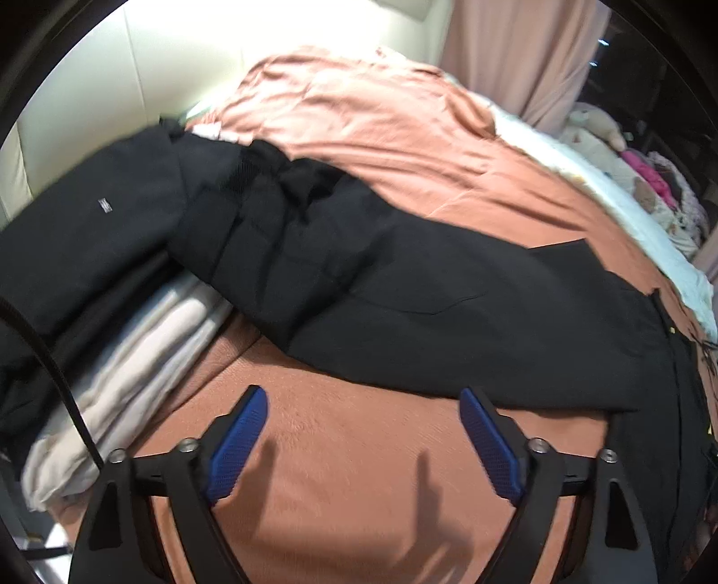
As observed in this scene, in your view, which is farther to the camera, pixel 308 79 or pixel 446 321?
pixel 308 79

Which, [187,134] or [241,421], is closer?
[241,421]

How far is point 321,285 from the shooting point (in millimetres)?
168

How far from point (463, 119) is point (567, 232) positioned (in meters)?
0.40

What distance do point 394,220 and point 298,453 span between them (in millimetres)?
205

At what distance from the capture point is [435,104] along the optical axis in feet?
1.56

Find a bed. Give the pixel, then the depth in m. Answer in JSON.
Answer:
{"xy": [382, 112], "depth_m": 0.359}

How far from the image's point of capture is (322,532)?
0.353ft

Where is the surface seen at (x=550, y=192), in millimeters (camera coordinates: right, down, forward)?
(432, -273, 472)

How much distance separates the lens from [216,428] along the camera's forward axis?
0.250 feet

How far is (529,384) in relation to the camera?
0.17 m

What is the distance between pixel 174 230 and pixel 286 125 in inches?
12.14

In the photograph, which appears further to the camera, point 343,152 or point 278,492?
point 343,152

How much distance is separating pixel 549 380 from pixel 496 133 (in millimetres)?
753

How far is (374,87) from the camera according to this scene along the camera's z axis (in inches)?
14.23

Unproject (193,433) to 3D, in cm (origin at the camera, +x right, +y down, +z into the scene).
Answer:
(-9.4, 6.8, 12.4)

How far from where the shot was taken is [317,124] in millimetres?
340

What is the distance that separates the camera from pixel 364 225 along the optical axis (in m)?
0.20
